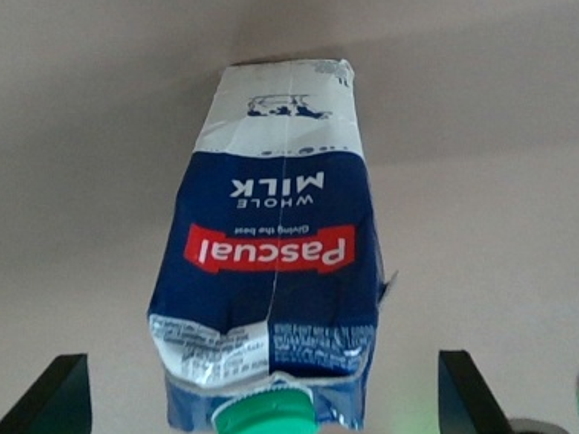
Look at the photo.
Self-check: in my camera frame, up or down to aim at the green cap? Down, in the camera frame.
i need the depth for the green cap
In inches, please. About 6.8 inches.
